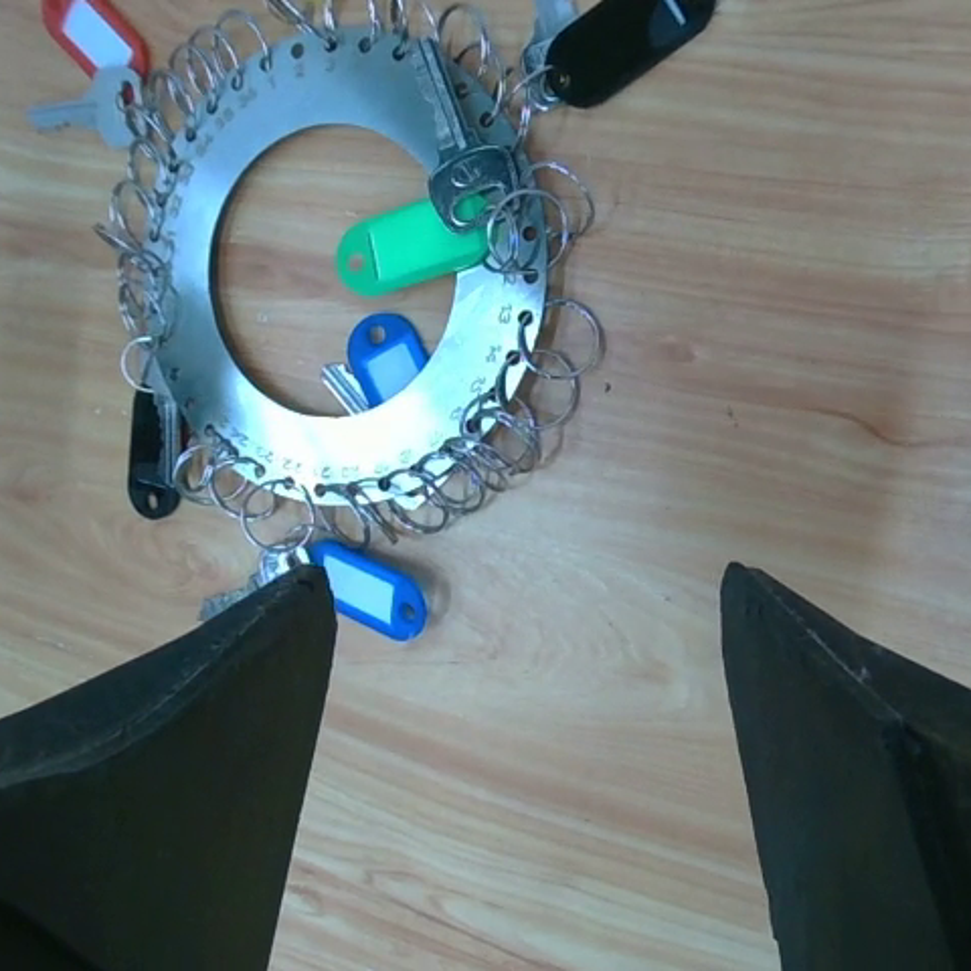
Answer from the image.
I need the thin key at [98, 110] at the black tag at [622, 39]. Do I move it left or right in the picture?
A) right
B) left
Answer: A) right
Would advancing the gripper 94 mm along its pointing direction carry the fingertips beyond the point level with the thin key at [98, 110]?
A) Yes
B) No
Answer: B) No
